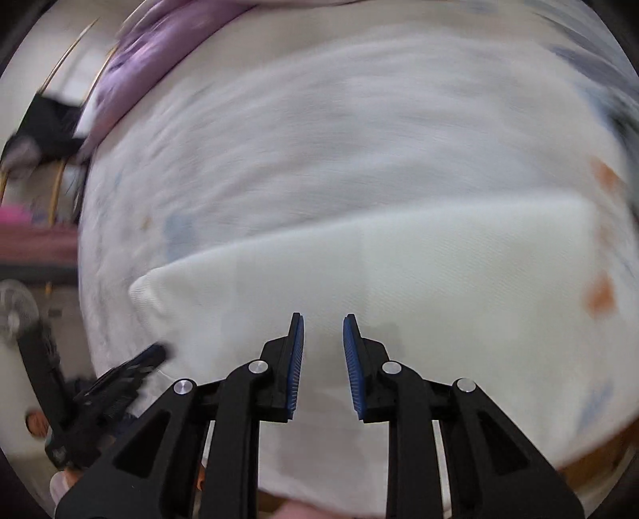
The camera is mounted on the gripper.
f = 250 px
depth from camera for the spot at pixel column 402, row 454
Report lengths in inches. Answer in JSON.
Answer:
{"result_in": 1.8}
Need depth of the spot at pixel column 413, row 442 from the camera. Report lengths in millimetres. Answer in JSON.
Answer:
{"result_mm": 50}
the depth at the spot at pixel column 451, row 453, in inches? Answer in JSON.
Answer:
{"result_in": 2.1}
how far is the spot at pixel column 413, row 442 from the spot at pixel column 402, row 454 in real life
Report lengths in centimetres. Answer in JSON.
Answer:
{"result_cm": 0.5}
